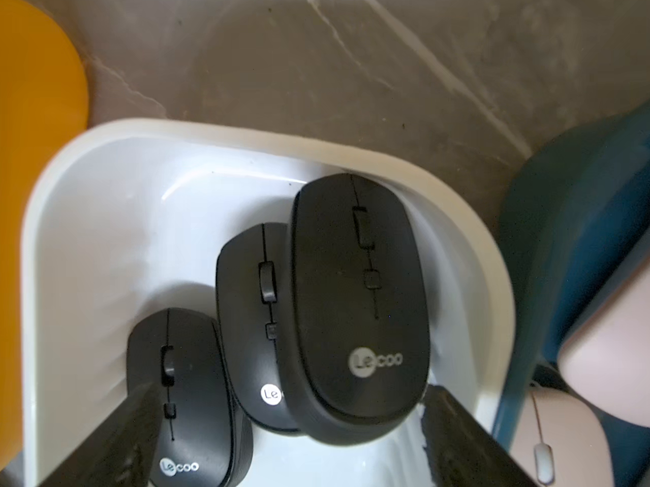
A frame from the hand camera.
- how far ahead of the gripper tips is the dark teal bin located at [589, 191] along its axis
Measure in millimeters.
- 17 mm
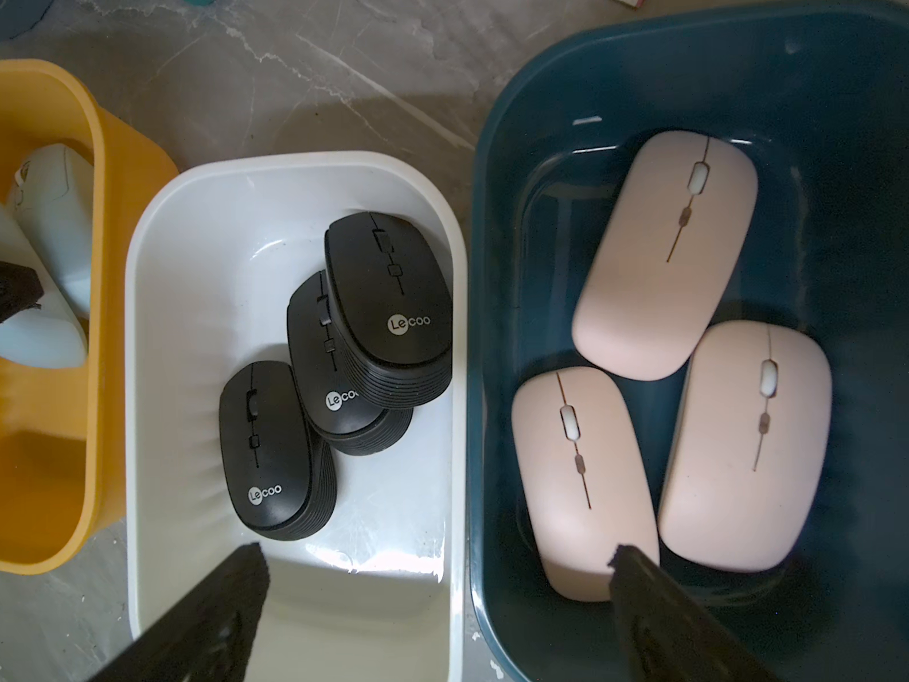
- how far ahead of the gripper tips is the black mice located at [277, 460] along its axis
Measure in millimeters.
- 98 mm
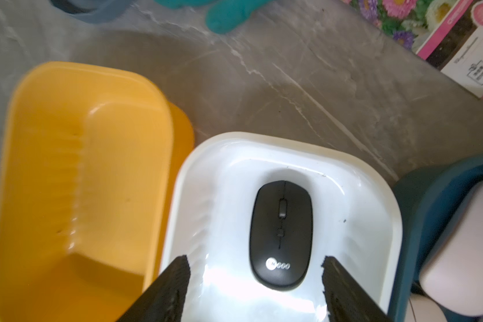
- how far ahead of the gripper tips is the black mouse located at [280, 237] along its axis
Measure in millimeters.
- 52 mm
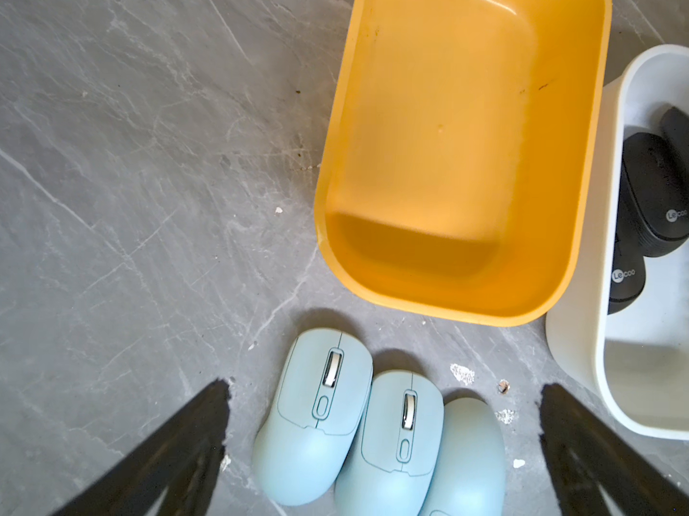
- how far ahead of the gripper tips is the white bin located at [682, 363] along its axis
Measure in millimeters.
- 128 mm
